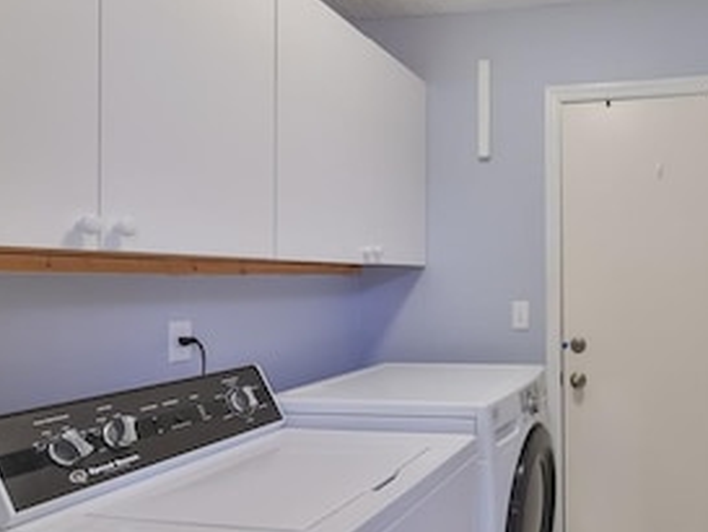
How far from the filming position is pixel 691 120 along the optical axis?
3.03m

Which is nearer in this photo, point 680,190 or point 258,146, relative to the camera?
point 258,146

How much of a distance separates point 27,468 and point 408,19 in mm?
2505

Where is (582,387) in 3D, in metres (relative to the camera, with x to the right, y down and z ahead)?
(0.91, 0.48, 3.19)

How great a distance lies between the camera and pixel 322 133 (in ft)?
7.54

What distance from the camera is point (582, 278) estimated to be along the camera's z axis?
319 cm

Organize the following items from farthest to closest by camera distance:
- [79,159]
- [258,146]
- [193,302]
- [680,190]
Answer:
[680,190] > [193,302] > [258,146] > [79,159]

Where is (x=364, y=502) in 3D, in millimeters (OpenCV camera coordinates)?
(22, 410, 1447)

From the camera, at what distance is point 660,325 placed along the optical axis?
3.09m

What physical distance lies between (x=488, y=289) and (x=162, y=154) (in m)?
1.97

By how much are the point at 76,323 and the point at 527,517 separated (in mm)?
1429

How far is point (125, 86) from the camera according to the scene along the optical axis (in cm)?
147

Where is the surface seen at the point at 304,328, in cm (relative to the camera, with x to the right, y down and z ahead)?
(-17, 22, 292)

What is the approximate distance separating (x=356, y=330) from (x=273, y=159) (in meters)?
1.50

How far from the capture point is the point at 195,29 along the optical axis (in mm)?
1682

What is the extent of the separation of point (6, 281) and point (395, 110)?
1668 millimetres

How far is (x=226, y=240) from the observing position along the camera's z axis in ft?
5.90

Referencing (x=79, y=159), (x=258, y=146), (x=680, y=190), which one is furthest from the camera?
(x=680, y=190)

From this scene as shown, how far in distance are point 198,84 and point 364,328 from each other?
188 cm

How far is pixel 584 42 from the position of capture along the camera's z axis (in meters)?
3.15

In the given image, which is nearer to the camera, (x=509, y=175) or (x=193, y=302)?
(x=193, y=302)

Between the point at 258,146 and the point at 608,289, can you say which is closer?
the point at 258,146

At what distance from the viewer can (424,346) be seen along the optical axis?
3366mm
